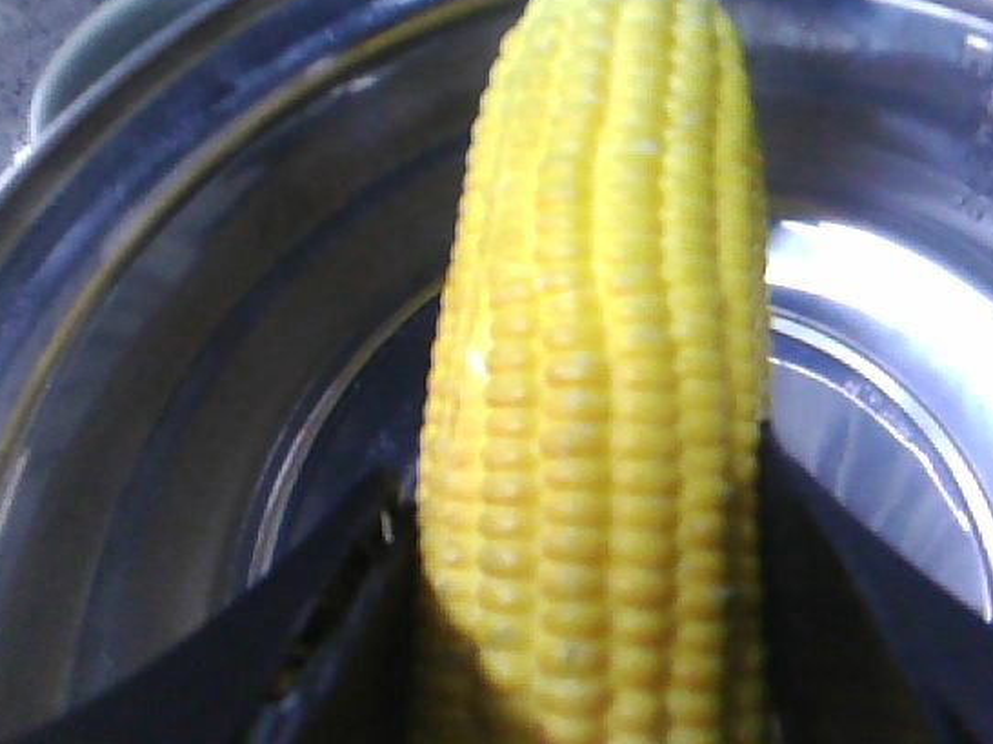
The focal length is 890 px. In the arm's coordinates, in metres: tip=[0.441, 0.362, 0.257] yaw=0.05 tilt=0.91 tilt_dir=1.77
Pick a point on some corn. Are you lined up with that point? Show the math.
Corn: pixel (595, 408)
Spot straight below the gripper: (586, 532)
Error right in the image: about 0.005 m
Error up in the image: about 0.008 m
Image right, in the arm's axes = (cos(yaw), sin(yaw)) = (cos(0.05), sin(0.05)) = (0.999, 0.050)
Image up, in the arm's axes = (-sin(yaw), cos(yaw)) = (-0.050, 0.999)
Move = error right * image right + error up * image up = 0.005 * (0.999, 0.050) + 0.008 * (-0.050, 0.999) = (0.005, 0.008) m
Target = tip + move = (0.441, 0.362) + (0.005, 0.008) = (0.446, 0.370) m
Length of the move = sqrt(0.005^2 + 0.008^2) = 0.009 m
Lined up (within 0.02 m)? 0.009 < 0.02, so yes
